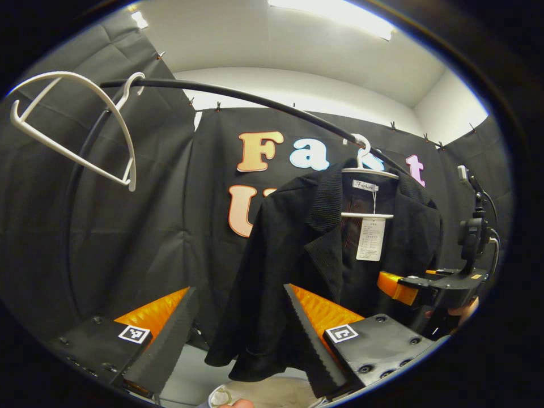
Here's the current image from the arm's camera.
[request] Which one is closer to the lens, the black rail at column 241, row 96 or the paper tag at column 370, row 239, in this image?
[reply] black rail
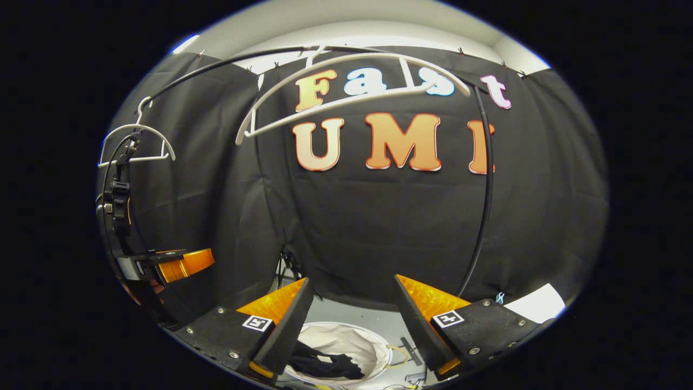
[request] Which one is closer to the lens, the point at column 333, row 70 or the point at column 421, row 130, in this image?
[reply] point at column 421, row 130
